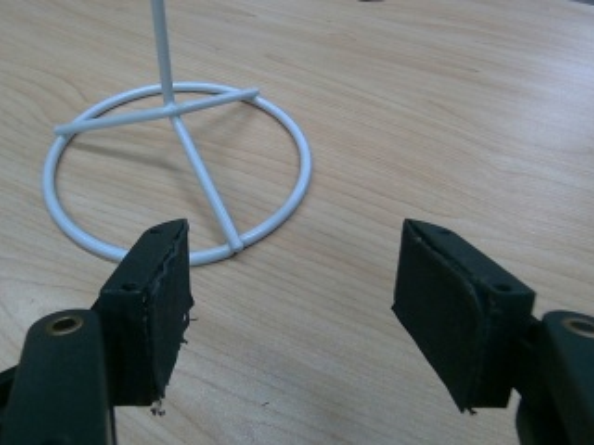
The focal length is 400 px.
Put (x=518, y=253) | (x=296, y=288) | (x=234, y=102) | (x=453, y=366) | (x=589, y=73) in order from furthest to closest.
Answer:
1. (x=589, y=73)
2. (x=234, y=102)
3. (x=518, y=253)
4. (x=296, y=288)
5. (x=453, y=366)

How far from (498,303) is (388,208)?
5.19 inches

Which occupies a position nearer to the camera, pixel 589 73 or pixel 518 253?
pixel 518 253

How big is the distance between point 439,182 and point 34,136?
220mm

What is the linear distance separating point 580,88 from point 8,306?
1.187 feet

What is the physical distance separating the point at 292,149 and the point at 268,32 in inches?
5.41

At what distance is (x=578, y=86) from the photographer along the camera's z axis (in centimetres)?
29.7

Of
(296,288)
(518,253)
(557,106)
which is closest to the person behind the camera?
(296,288)

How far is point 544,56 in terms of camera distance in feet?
1.055

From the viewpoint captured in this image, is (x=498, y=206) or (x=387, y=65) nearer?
(x=498, y=206)

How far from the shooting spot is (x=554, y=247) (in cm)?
19.7

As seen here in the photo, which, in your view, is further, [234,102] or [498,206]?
[234,102]

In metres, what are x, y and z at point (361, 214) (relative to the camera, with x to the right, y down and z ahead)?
(0.030, -0.004, 0.197)

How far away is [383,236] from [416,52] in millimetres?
184

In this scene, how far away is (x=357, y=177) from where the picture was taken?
0.701 ft

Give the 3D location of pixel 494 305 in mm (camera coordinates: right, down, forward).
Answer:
(34, 14, 72)

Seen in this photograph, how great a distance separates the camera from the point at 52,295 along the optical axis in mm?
152

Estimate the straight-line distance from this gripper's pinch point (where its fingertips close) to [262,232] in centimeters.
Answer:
6.8

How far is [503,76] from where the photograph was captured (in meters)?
0.295

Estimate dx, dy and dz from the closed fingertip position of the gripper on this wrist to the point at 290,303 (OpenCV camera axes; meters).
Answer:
(-0.001, 0.026, 0.050)

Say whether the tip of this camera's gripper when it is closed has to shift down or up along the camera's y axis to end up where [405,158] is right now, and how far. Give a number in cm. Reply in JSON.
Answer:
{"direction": "up", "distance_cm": 4.2}

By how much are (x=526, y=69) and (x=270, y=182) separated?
0.737 feet

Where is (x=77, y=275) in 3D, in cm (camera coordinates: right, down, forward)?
(-9.1, 2.2, 15.9)

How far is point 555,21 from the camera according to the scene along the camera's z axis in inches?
14.42

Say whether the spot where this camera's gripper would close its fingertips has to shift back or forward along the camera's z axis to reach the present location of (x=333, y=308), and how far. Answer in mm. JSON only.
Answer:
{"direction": "forward", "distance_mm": 50}

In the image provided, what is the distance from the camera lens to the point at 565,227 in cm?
20.6

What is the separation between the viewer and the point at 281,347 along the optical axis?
15.0 cm
